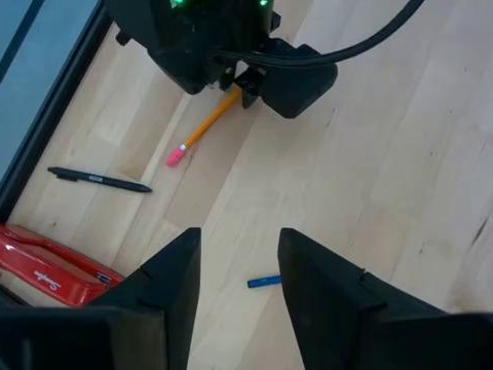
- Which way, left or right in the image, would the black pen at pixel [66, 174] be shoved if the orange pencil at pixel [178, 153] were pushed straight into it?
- left
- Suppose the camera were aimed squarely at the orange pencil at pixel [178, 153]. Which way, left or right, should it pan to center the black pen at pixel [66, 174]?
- left
